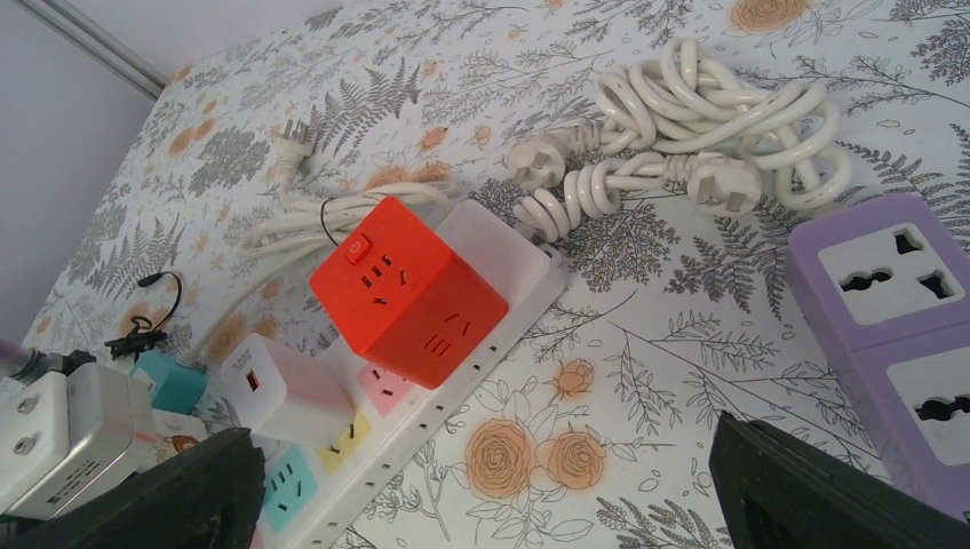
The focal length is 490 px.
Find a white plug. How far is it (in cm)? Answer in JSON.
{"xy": [280, 389], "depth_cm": 22.5}
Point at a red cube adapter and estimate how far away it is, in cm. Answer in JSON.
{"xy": [406, 292], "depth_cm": 20.4}
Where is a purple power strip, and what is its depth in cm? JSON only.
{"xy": [904, 309], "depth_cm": 17.5}
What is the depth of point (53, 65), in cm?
61.8
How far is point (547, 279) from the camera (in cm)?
25.6
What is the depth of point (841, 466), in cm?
7.3
